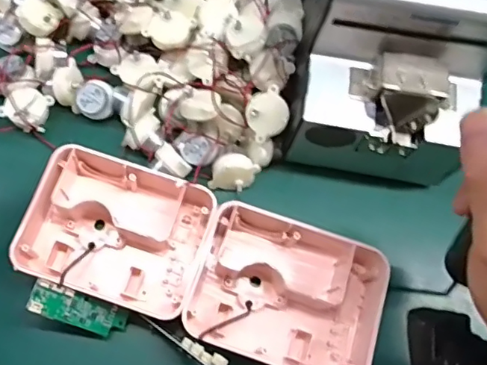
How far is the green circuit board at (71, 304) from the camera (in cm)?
35.8
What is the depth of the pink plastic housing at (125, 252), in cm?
38.7
